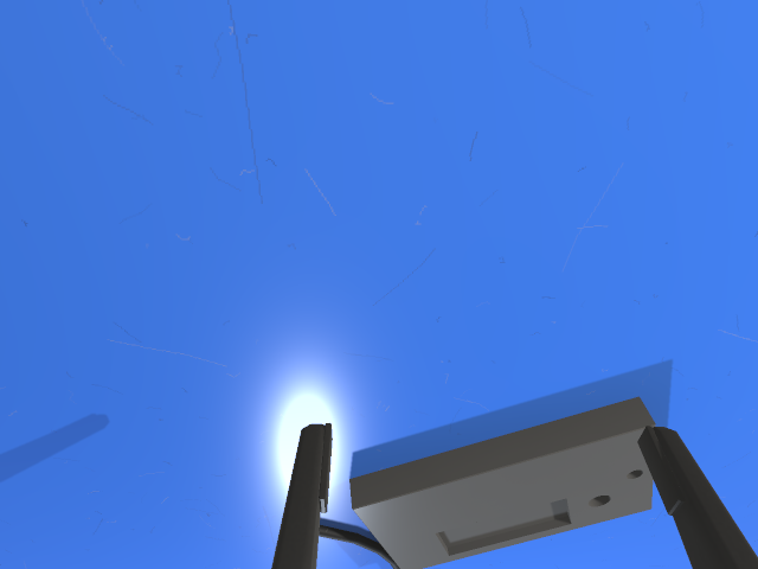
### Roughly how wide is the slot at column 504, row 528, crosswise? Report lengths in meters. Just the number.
0.033

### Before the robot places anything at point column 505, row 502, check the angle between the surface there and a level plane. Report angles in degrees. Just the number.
0

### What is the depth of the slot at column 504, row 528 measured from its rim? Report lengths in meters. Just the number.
0.005

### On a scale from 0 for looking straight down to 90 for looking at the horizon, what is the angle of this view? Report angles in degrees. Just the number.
42

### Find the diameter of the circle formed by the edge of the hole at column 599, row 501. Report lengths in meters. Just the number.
0.012

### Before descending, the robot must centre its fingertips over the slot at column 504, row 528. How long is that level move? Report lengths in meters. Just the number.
0.209

